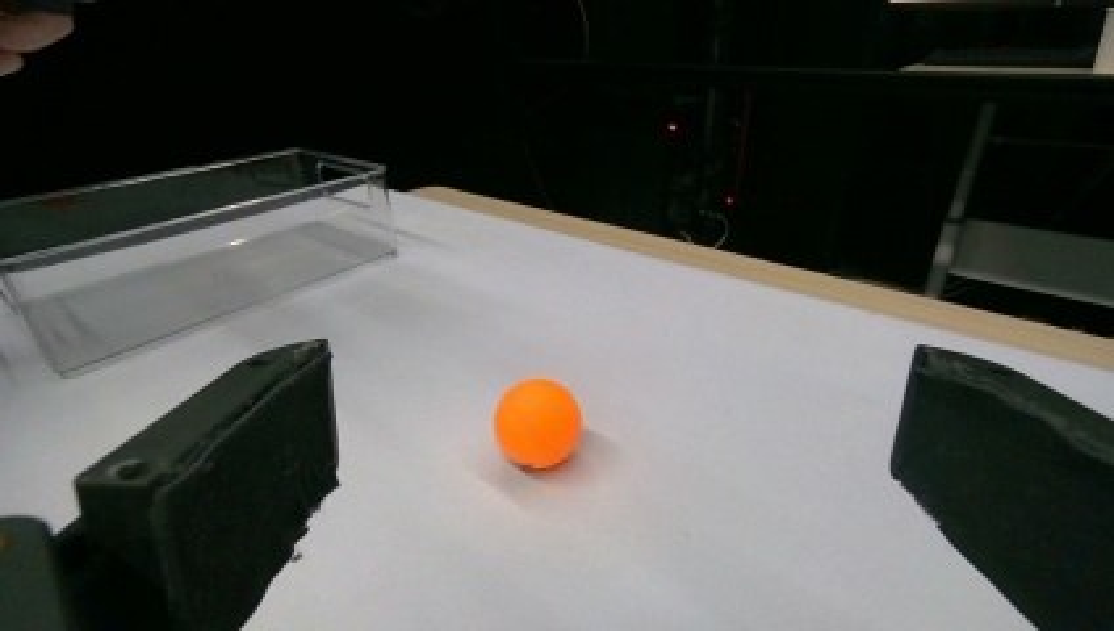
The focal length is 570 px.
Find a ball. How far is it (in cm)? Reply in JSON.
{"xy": [537, 424], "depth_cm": 24.4}
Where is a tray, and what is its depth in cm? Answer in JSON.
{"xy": [198, 256], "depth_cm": 38.4}
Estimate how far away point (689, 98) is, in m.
1.71
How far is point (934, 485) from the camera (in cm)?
8.0
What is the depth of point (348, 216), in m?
0.47
